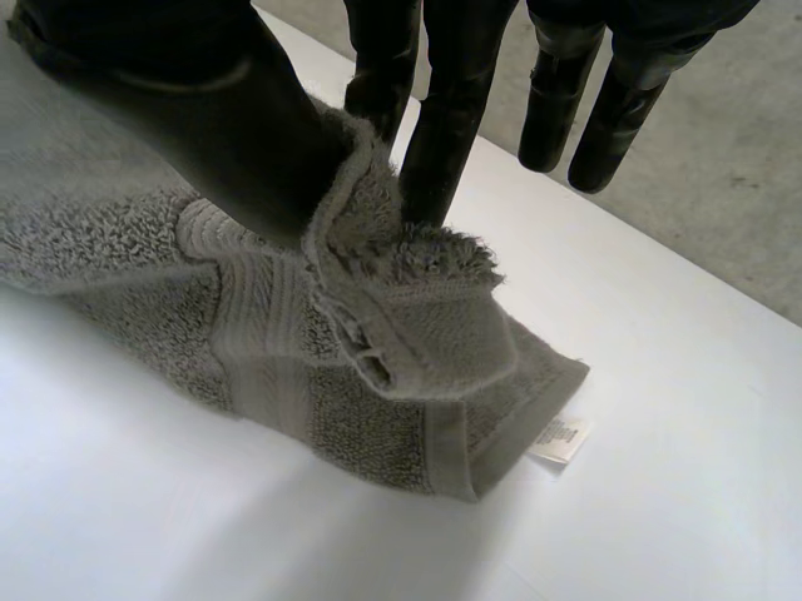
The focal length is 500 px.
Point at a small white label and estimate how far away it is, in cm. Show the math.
Pixel: (558, 438)
Opposite edges: (544, 429), (576, 450)
Size in pixels = sqrt((576 - 544)^2 + (450 - 429)^2) = 38 px
Actual size ≈ 3.1 cm
Depth = focal length * actual size / size in pixels = 500 * 3.1 / 38 = 40.8 cm
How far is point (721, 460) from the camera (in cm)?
43.0
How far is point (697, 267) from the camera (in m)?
0.62
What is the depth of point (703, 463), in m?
0.42
